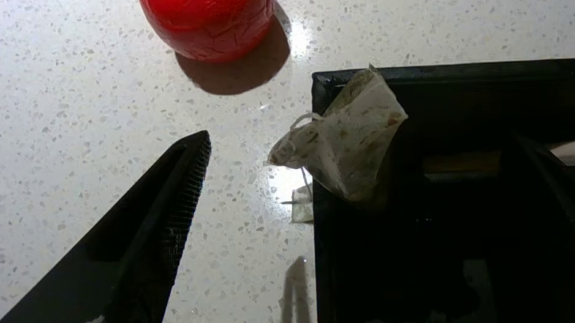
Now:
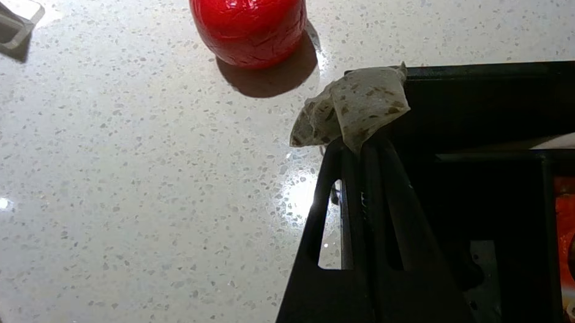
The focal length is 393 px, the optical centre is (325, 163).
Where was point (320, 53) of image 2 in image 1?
[292, 42]
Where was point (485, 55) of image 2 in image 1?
[478, 43]
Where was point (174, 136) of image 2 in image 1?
[127, 140]
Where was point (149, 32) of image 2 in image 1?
[97, 20]
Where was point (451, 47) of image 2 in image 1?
[440, 34]
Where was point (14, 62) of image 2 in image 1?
out of view
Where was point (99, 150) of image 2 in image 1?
[41, 159]
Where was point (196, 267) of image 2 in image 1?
hidden
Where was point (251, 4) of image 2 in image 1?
out of view
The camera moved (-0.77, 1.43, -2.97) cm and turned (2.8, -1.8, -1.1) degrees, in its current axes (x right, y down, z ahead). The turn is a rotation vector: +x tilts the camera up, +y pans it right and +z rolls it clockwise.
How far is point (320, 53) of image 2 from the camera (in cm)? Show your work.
Match in image 1: (292, 42)
Lens distortion: small
Corrected for the turn = (292, 42) rotated by (-2.8, 1.8, 1.1) degrees = (307, 62)
Shift in x = 307 - 320 = -13 px
Pixels from centre = 307 - 325 = -18 px
Depth = (focal length * move right - pixels from centre * move ahead) / shift = (393 * (-0.77) - (-18) * (-2.97)) / (-13) = (-302.61 - 53.46) / (-13) = -356.07 / (-13) = 27.4 cm
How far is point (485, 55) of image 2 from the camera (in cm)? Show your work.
Match in image 1: (478, 43)
Lens distortion: small
Corrected for the turn = (478, 43) rotated by (-2.8, 1.8, 1.1) degrees = (492, 65)
Shift in y = 65 - 55 = 10 px
Pixels from centre = 65 - 163 = -98 px
Depth = (focal length * move down - pixels from centre * move ahead) / shift = (393 * 1.43 - (-98) * (-2.97)) / 10 = (561.99 - 291.06) / 10 = 270.93 / 10 = 27.1 cm
